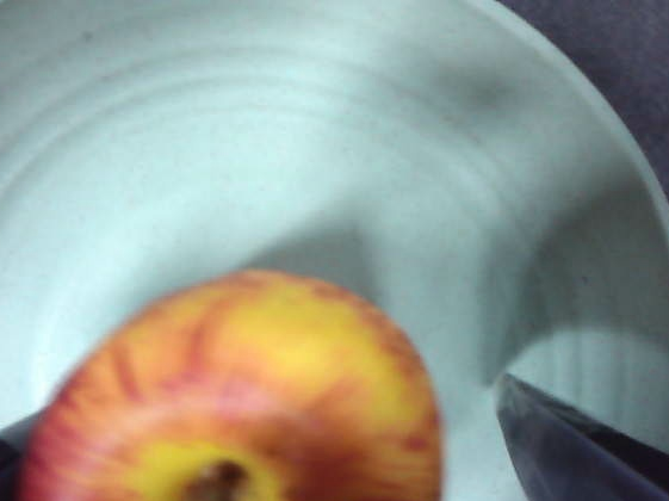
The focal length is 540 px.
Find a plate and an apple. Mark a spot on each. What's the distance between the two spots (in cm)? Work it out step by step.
Plate: pixel (407, 152), depth ≈ 12.2 cm
Apple: pixel (259, 410), depth ≈ 6.9 cm
Difference across the image ≈ 5.4 cm
Depth difference = 12.2 - 6.9 = 5.3 cm
Total distance = √(difference across the image² + depth difference²) = √(5.4² + 5.3²) = 7.6 cm
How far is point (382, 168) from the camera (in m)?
0.124
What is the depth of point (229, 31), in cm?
11.4
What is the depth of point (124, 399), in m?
0.070
